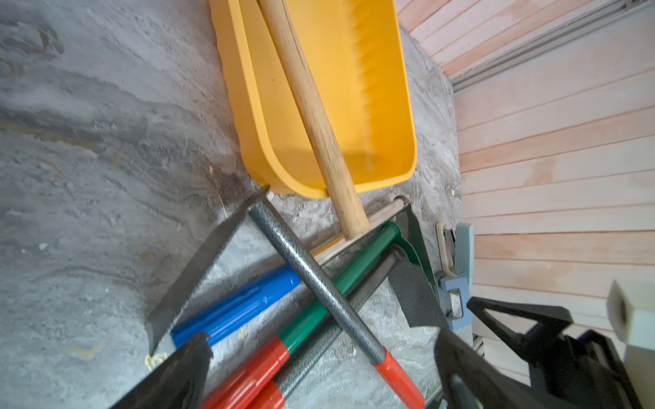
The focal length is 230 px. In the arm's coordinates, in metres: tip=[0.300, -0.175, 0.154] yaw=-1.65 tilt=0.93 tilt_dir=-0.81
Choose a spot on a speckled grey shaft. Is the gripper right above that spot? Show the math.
Speckled grey shaft: at (262, 212)
Spot straight below the gripper: (213, 293)
Error right in the image ≈ 0.020 m
Error up in the image ≈ 0.063 m
Image right, in the arm's axes = (cos(yaw), sin(yaw)) = (cos(-1.65), sin(-1.65)) = (-0.079, -0.997)
Image up, in the arm's axes = (-sin(yaw), cos(yaw)) = (0.997, -0.079)
Move = error right · image right + error up · image up = 0.020 · (-0.079, -0.997) + 0.063 · (0.997, -0.079) = (0.061, -0.025) m
Target = tip + move = (0.300, -0.175) + (0.061, -0.025) = (0.361, -0.200) m
Distance to move = √(0.061² + (-0.025)²) = 0.066 m
Lined up (within 0.02 m)? 0.066 ≥ 0.02, so no
